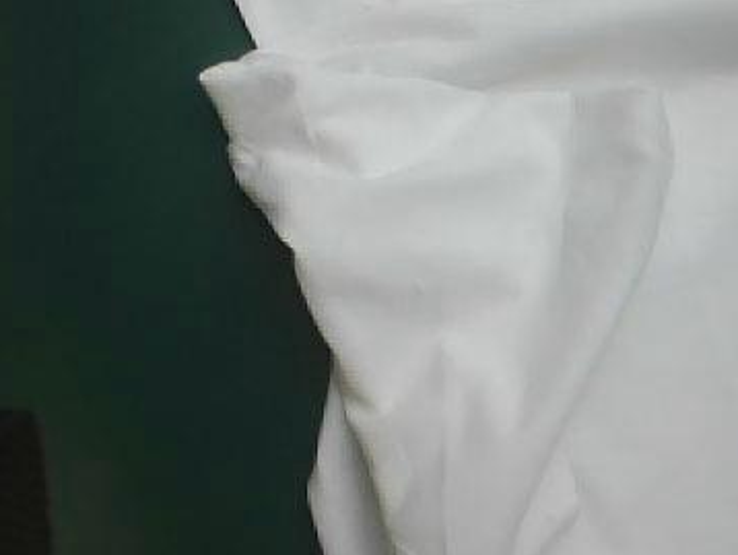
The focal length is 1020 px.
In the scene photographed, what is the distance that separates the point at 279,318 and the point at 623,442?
0.391ft

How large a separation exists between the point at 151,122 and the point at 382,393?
12.6 centimetres

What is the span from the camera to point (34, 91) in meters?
0.354

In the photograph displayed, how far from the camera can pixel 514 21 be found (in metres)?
0.336

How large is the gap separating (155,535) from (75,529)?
0.086ft

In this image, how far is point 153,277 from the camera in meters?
0.347

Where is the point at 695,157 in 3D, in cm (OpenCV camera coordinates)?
(11.0, -4.0, 33.8)

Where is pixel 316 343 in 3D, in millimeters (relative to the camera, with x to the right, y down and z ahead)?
(-17, 22, 342)

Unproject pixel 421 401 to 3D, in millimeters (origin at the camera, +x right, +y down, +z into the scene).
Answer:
(16, 37, 307)

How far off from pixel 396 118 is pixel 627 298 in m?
0.093

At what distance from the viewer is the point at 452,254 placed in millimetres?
322

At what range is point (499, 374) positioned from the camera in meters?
0.310

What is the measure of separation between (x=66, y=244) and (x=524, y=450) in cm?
16.7

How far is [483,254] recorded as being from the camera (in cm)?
32.2

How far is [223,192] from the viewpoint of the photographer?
0.348 meters

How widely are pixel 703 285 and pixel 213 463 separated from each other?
171 millimetres

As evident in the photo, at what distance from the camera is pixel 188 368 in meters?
0.344

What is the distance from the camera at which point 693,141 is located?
0.338m
